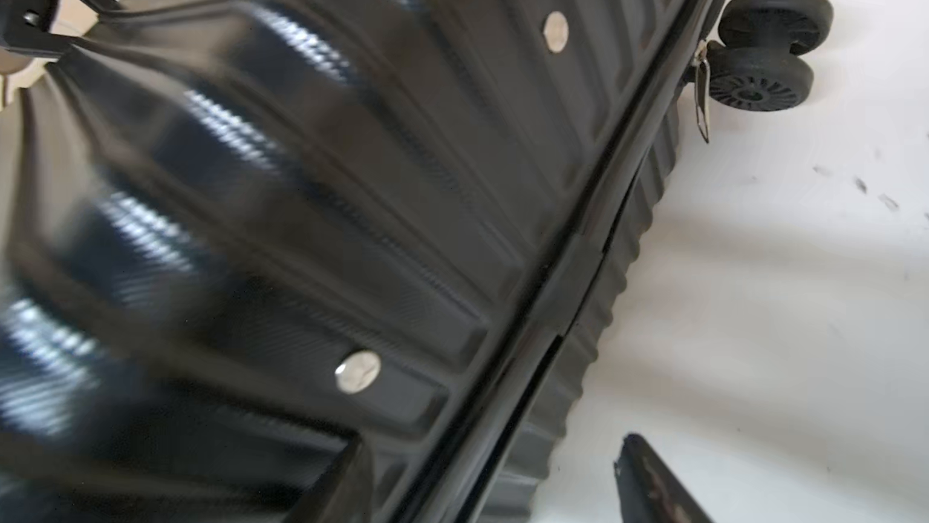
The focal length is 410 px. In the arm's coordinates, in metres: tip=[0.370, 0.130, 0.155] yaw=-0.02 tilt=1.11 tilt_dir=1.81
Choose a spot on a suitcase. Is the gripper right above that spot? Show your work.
Suitcase: at (347, 152)
Where the gripper would land: (618, 496)
Error right in the picture ≈ -0.005 m
Error up in the picture ≈ 0.049 m
Picture right, in the arm's axes = (cos(yaw), sin(yaw)) = (cos(-0.02), sin(-0.02)) = (1.000, -0.020)
Picture up, in the arm's axes = (-sin(yaw), cos(yaw)) = (0.020, 1.000)
Move = error right × picture right + error up × picture up = -0.005 × (1.000, -0.020) + 0.049 × (0.020, 1.000) = (-0.004, 0.049) m
New position = tip + move = (0.370, 0.130) + (-0.004, 0.049) = (0.366, 0.179) m
Distance to move = √((-0.004)² + 0.049²) = 0.049 m
Lined up (within 0.02 m)? 0.049 ≥ 0.02, so no
